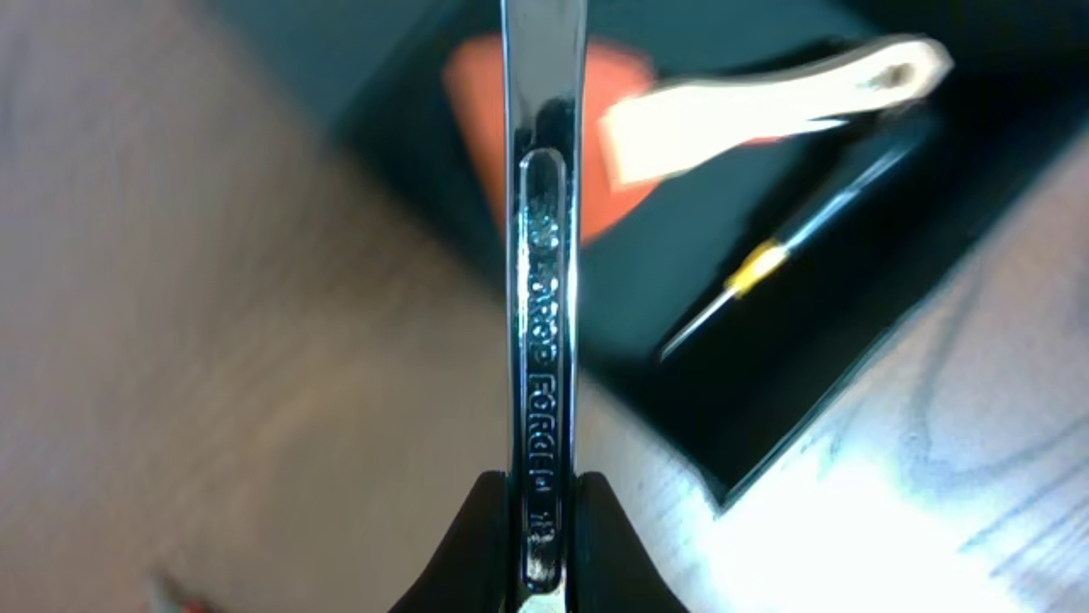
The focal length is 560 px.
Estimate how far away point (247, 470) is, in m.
0.29
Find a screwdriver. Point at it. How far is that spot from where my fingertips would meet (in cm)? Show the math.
Where the fingertips would meet: at (542, 503), depth ≈ 9.5 cm
Screwdriver: at (887, 147), depth ≈ 23.8 cm
Ahead = object depth − fingertip depth = 23.8 − 9.5 = 14.3 cm
Right of the fingertips ≈ 14.8 cm
Down from the fingertips ≈ -10.3 cm
Distance = √(ahead² + right² + down²) = √(14.3² + 14.8² + (-10.3)²) = 23.0 cm
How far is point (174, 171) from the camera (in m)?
0.30
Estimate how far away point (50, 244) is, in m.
0.31
